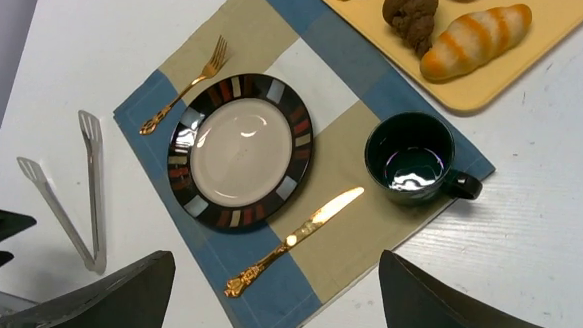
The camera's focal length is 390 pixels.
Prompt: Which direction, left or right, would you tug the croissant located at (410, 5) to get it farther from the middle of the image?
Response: Right.

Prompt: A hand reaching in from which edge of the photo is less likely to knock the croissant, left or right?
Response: Left.

